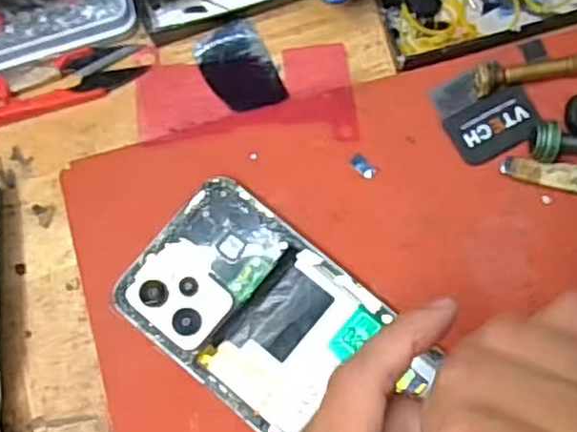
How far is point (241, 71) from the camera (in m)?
0.328
